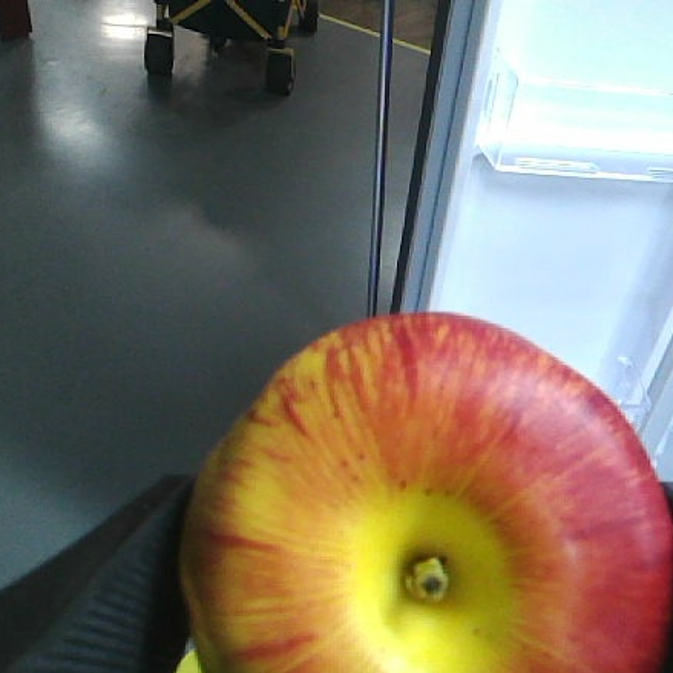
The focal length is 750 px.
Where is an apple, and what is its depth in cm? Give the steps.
Position in the image: (428, 528)
Edge pixels: (184, 524), (670, 524)
Apparent span = 670 - 184 = 486 px
Actual span ≈ 6.2 cm
Depth = focal length * actual span / apparent span = 750 * 6.2 / 486 = 9.6 cm
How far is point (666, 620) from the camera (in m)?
0.096
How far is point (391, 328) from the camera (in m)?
0.104
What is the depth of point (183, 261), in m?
2.376
